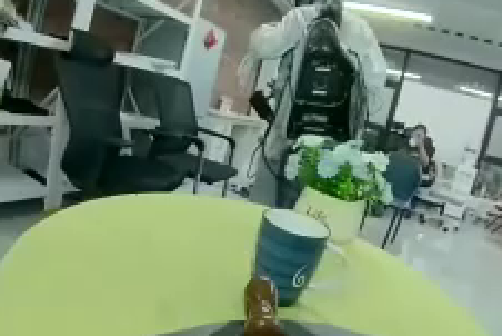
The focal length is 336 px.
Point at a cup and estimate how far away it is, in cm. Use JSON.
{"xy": [294, 252], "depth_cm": 35.1}
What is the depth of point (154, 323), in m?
0.299
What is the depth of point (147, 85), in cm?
297.6
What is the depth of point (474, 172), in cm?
479.3
